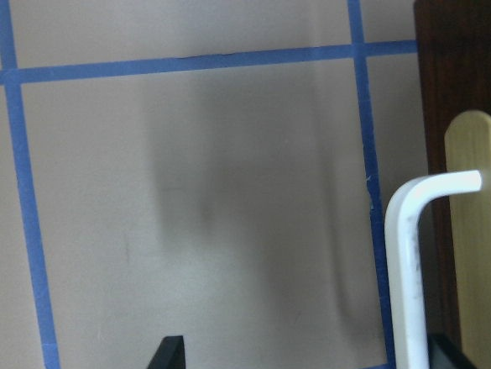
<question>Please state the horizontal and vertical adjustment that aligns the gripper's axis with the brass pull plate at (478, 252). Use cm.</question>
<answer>right: 8.0 cm, up: 3.4 cm</answer>
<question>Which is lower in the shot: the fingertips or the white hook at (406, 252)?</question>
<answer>the fingertips</answer>
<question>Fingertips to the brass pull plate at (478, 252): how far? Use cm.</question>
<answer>8.9 cm</answer>
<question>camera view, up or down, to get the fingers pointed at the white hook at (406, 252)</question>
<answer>up</answer>
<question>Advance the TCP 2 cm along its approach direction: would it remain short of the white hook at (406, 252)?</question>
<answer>no</answer>
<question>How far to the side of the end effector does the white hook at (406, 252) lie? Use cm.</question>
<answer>right: 4.5 cm</answer>
